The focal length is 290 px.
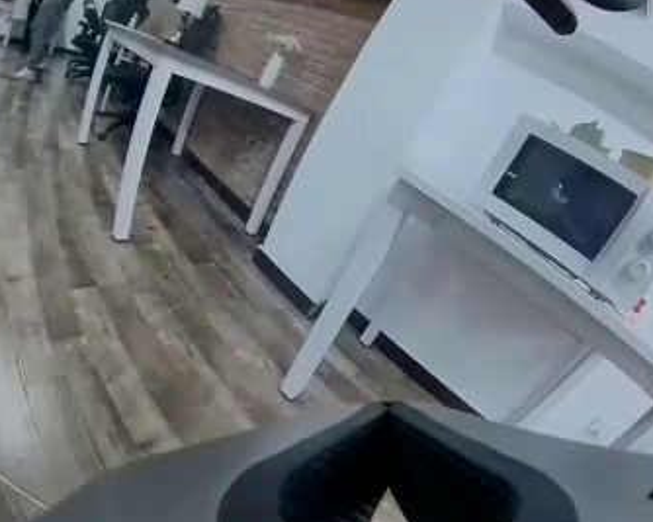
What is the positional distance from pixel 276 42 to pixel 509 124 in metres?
1.25

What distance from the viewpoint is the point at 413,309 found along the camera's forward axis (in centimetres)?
117.6

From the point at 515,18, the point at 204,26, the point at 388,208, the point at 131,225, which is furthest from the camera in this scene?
the point at 204,26

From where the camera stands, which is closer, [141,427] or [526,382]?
[141,427]

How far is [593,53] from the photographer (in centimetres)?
62.0

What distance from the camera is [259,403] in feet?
2.78

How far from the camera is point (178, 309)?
3.363 feet

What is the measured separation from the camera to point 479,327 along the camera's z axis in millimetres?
1014

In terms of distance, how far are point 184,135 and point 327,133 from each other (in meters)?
1.60

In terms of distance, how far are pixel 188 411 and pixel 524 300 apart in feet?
3.72

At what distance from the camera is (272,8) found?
1.59 m

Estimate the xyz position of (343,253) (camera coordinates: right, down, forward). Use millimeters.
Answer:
(64, -31, 1166)

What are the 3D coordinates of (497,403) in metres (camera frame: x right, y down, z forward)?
(0.672, 0.590, 0.988)

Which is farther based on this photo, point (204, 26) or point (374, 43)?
point (204, 26)

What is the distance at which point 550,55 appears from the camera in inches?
29.72

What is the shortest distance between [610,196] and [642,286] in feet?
0.62

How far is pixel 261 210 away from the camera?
1666mm

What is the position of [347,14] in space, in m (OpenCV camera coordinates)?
(0.054, -1.278, 1.270)

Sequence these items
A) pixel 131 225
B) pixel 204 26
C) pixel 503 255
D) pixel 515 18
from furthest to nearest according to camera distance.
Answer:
pixel 204 26, pixel 131 225, pixel 515 18, pixel 503 255

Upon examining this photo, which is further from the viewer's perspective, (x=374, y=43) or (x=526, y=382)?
(x=374, y=43)

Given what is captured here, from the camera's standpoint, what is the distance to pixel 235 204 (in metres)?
1.84

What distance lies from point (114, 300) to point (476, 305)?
128.8cm

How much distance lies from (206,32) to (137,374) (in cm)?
238.8
